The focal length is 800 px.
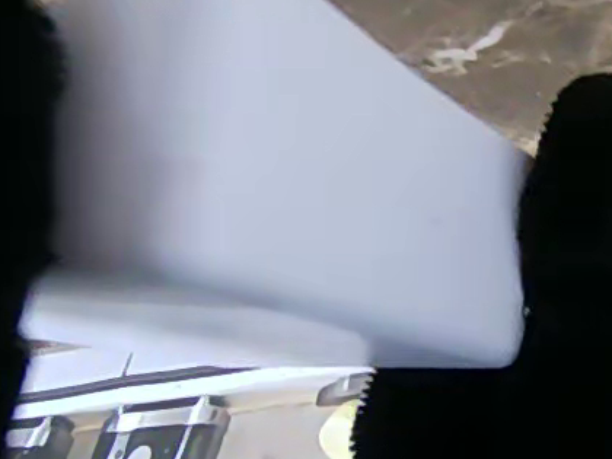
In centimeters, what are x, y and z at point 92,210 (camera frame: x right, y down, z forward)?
(-1.7, -0.1, 7.4)

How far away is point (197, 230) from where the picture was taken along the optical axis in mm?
72

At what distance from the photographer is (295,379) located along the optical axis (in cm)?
49.2

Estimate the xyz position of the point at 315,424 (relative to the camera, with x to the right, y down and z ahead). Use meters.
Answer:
(0.007, 0.112, 0.468)

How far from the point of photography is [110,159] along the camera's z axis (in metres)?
0.07

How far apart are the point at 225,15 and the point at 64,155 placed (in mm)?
18

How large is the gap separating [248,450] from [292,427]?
3.2 cm

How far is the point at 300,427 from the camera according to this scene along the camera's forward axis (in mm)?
473

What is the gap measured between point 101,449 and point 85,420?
3.4 cm

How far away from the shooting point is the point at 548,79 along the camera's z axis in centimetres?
25.6

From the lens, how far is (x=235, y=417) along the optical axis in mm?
512

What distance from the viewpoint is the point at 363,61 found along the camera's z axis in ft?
0.29

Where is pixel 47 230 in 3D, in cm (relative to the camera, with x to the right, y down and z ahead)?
(-2.0, 0.0, 7.3)

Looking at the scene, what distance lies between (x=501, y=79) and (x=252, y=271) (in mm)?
203

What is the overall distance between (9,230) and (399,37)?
0.630 feet

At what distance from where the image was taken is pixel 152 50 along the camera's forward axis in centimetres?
7.6

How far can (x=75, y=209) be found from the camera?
0.07 metres
